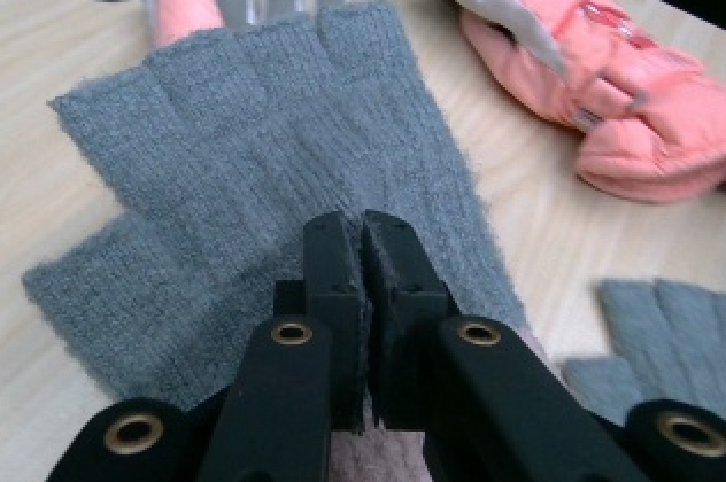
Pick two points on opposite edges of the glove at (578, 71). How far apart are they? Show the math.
Real span ≈ 7.3 cm
Edge pixels: (541, 116), (625, 16)
Span in pixels = √((625 - 541)² + (116 - 16)²) = 131 px
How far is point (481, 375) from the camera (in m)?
0.063
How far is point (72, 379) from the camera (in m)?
0.190
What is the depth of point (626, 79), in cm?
24.2
